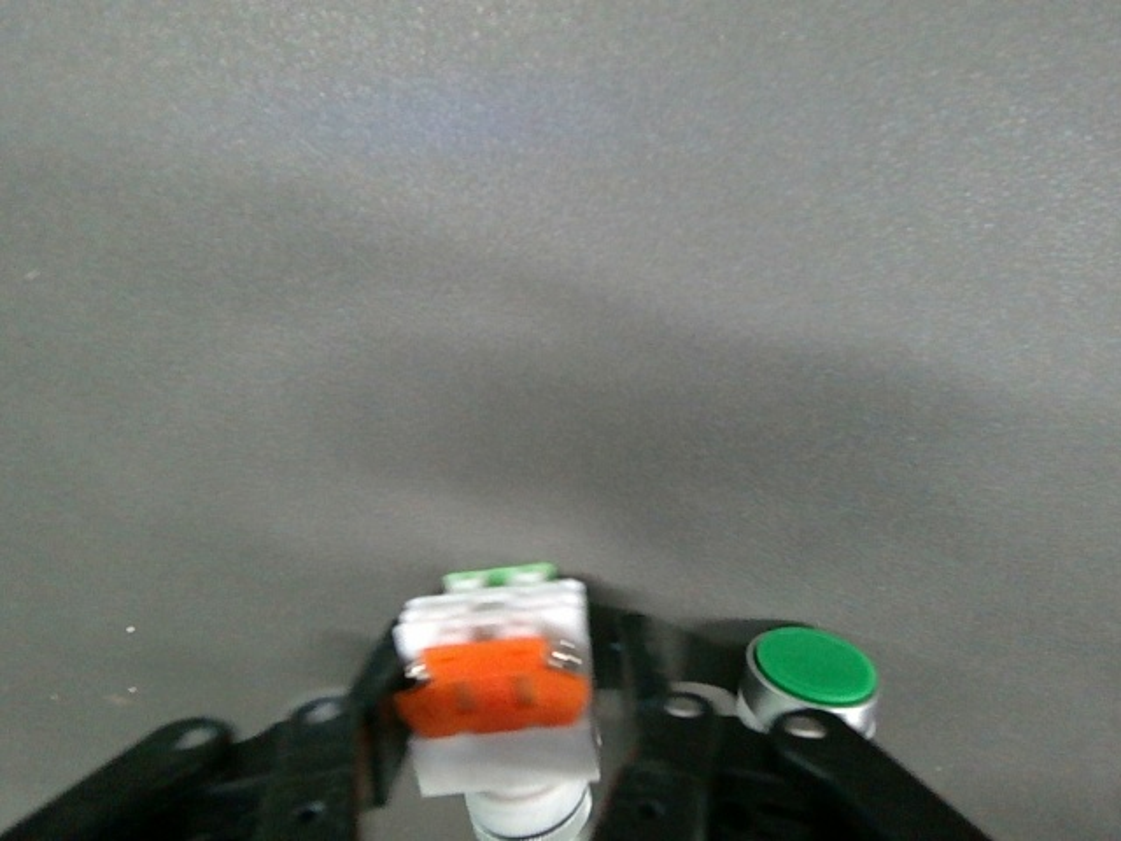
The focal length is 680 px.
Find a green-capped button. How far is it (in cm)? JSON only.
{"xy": [810, 677], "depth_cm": 13.7}
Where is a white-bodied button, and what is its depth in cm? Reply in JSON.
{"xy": [493, 692], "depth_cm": 12.5}
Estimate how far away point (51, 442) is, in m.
0.145
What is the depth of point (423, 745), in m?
0.129
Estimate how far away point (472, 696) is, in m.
0.126
